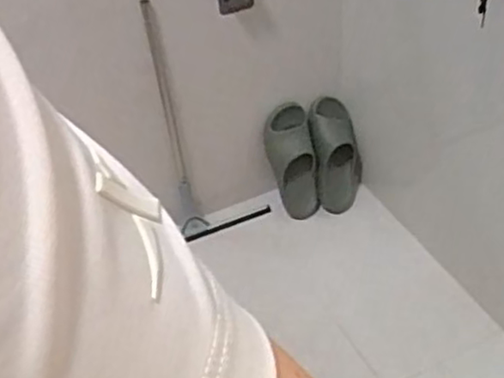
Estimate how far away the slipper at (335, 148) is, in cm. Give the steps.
Opposite edges: (329, 96), (343, 212)
Physical size across the view ≈ 27.8 cm
Apparent size = √((343 - 329)² + (212 - 96)²) = 117 px
Focal length ≈ 680 px
Distance from the camera = focal length × physical size / apparent size = 680 × 27.8 / 117 = 161.6 cm
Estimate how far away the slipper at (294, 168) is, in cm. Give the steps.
Opposite edges: (280, 105), (303, 220)
Physical size across the view ≈ 28.0 cm
Apparent size = √((303 - 280)² + (220 - 105)²) = 117 px
Distance from the camera = focal length × physical size / apparent size = 680 × 28.0 / 117 = 162.7 cm
